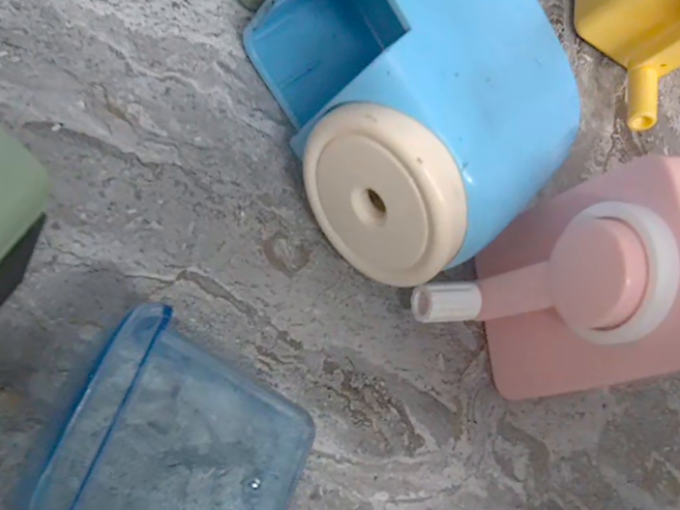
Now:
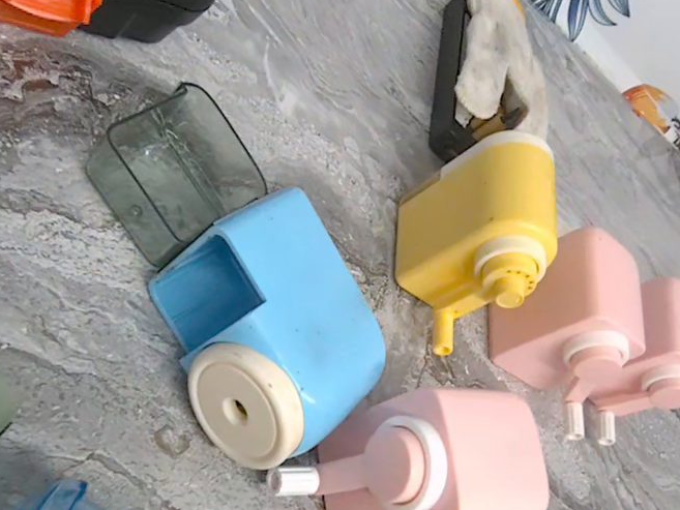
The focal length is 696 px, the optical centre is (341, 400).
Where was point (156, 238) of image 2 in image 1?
out of view
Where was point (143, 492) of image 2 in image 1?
[253, 321]
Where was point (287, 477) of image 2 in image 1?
[438, 297]
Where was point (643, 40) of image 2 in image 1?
out of view
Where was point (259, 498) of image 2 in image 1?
[401, 326]
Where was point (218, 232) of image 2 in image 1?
out of view
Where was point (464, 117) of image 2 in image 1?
out of view
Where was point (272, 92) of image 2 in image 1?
out of view
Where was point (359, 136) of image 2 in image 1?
out of view
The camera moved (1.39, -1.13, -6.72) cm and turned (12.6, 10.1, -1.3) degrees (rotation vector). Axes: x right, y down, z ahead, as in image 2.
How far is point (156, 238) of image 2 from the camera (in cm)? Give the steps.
In image 1: out of view, so can't triangulate
Depth by eye ~ 28.6 cm
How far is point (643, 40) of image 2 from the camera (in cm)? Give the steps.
In image 1: out of view, so can't triangulate
Depth by eye ~ 72.4 cm
